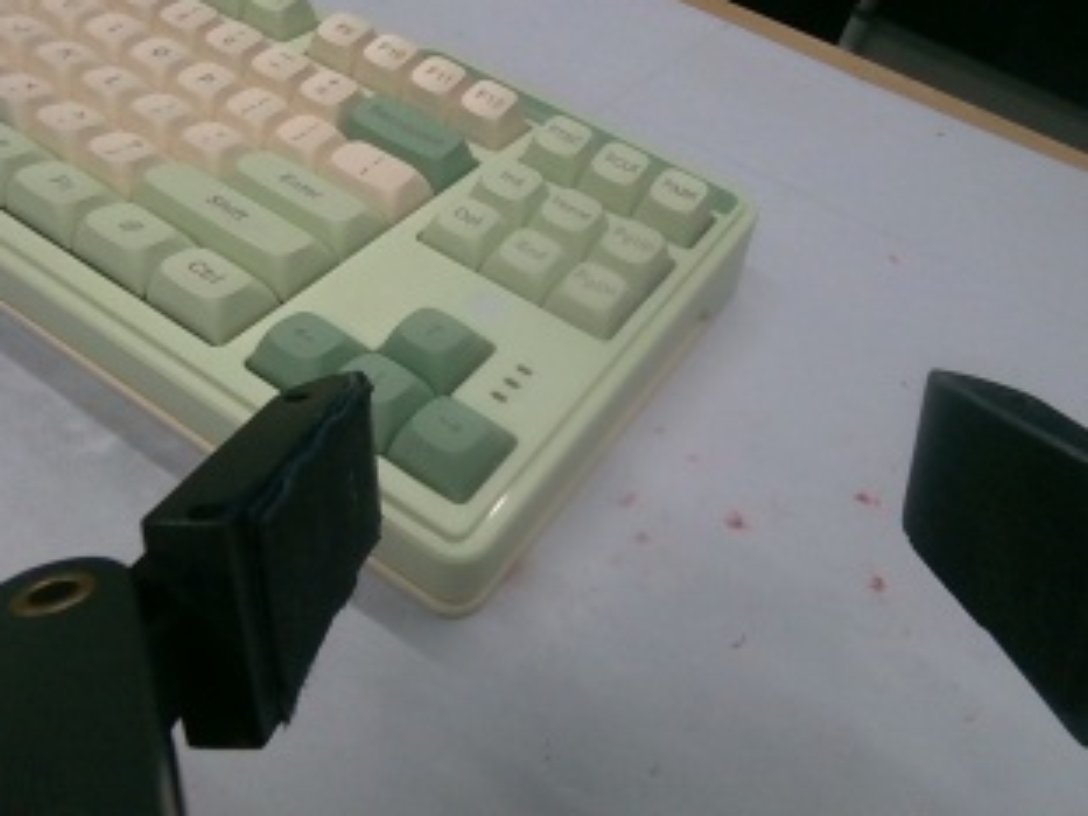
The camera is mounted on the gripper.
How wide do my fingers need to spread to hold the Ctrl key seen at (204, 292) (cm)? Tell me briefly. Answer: 2.4 cm wide.
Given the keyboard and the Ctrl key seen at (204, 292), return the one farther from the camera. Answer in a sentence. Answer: The keyboard is the more distant one.
